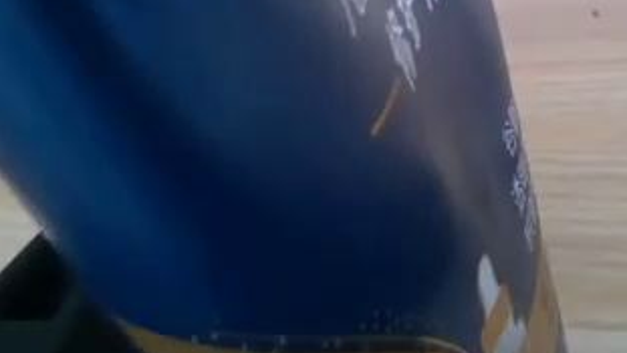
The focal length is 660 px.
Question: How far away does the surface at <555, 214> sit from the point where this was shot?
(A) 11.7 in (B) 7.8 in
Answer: (B) 7.8 in

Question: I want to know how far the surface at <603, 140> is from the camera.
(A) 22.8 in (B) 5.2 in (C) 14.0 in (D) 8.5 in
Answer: (D) 8.5 in

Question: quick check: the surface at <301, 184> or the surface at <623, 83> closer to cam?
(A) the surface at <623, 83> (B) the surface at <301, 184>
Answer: (B) the surface at <301, 184>

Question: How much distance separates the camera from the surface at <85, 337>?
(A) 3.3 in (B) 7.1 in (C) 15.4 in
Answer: (A) 3.3 in

